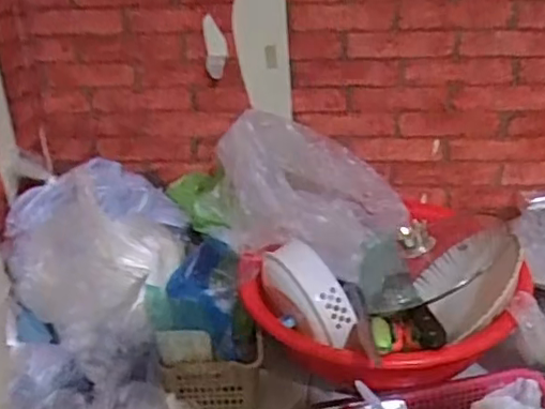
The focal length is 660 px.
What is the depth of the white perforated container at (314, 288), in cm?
73.5
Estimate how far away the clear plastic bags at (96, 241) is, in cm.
79.5
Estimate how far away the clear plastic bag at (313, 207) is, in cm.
84.5
